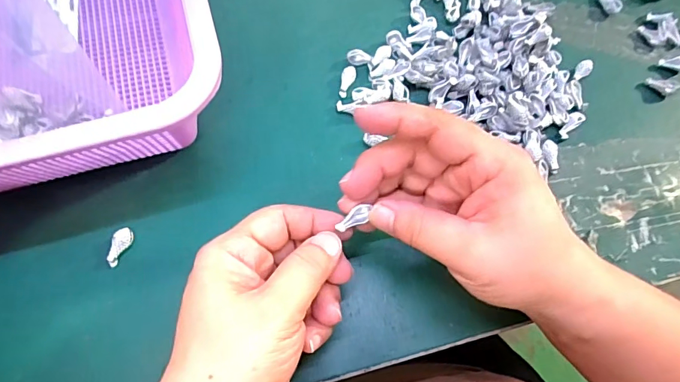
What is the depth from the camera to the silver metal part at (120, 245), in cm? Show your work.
Edges: (130, 229), (107, 262)
Actual size across the view ~ 2.4 cm
Size in the image = sqrt((130 - 107)**2 + (262 - 229)**2) = 40 px
Focal length ~ 450 px
Distance = focal length * actual size / size in the image = 450 * 2.4 / 40 = 27.0 cm
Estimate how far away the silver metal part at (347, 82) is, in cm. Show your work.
Edges: (349, 65), (345, 97)
Actual size across the view ~ 2.2 cm
Size in the image = sqrt((349 - 345)**2 + (97 - 65)**2) = 32 px
Distance = focal length * actual size / size in the image = 450 * 2.2 / 32 = 30.9 cm
